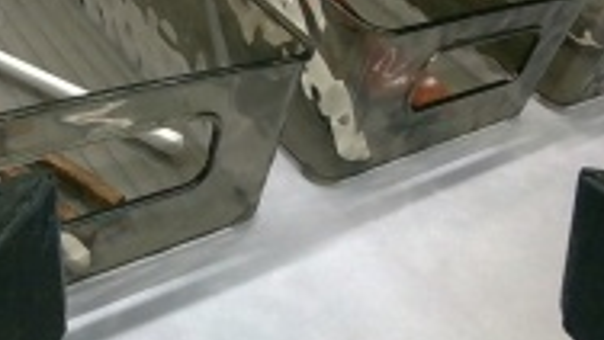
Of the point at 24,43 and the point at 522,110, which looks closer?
the point at 24,43

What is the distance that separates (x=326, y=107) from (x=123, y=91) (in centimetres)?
11.2

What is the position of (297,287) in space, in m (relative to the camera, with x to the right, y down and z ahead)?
(-0.002, 0.042, 0.250)

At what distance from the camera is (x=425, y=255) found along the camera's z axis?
0.28 metres

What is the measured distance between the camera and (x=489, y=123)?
1.169 ft

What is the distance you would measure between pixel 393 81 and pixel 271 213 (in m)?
0.07

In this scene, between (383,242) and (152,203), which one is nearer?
(152,203)

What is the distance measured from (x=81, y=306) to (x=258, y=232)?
7.3 centimetres

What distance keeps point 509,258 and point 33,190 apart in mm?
239

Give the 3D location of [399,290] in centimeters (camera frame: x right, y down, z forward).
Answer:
(3.6, 4.5, 26.2)

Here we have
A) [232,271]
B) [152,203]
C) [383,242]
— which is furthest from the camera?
[383,242]

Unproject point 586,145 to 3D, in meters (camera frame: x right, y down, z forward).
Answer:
(0.149, -0.013, 0.377)

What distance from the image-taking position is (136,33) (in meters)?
0.31

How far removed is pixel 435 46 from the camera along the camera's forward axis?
0.27 metres

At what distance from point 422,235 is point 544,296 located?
5.2 centimetres

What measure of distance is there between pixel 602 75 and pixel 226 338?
0.28 meters

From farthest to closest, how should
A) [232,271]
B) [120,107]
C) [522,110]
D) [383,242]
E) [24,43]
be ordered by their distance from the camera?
[522,110]
[24,43]
[383,242]
[232,271]
[120,107]

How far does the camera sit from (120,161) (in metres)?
0.27

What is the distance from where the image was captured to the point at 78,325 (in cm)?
21.4

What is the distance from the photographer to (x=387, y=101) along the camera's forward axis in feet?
0.91

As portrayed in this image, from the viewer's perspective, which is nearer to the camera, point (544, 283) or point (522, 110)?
point (544, 283)

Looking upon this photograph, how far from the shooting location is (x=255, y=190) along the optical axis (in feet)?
0.84

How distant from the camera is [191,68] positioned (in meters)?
0.28
